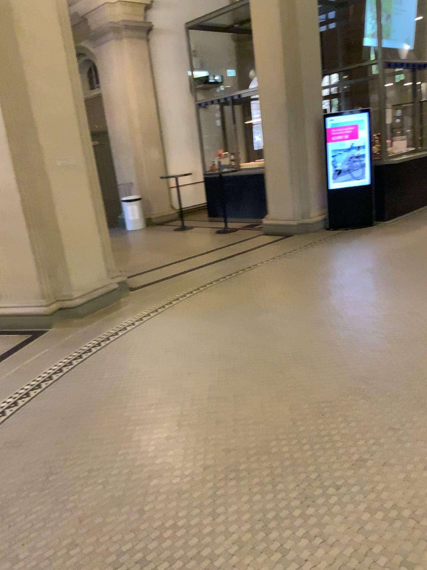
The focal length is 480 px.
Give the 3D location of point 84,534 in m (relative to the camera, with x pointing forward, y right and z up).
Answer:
(2.08, -0.56, -1.12)

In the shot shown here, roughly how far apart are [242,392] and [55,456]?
1184 millimetres

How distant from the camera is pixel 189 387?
323cm

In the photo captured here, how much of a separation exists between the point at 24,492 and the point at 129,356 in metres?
1.56

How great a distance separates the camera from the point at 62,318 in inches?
193

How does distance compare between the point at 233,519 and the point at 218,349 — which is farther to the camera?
the point at 218,349

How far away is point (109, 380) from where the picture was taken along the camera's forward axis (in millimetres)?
3473

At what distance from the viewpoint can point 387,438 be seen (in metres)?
2.44

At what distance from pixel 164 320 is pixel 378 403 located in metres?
2.31

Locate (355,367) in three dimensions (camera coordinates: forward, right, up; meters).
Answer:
(3.21, 0.97, -0.60)

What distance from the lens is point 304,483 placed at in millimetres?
2205

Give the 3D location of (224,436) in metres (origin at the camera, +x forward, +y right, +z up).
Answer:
(2.64, 0.07, -0.87)

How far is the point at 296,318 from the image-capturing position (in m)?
4.20

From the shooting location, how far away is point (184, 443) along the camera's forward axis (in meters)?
2.62

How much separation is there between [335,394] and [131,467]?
4.23ft

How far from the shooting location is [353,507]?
2.03 meters

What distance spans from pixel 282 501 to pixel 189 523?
0.42 m

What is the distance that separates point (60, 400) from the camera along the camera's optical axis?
10.7 feet

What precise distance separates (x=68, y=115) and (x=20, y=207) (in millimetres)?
1049
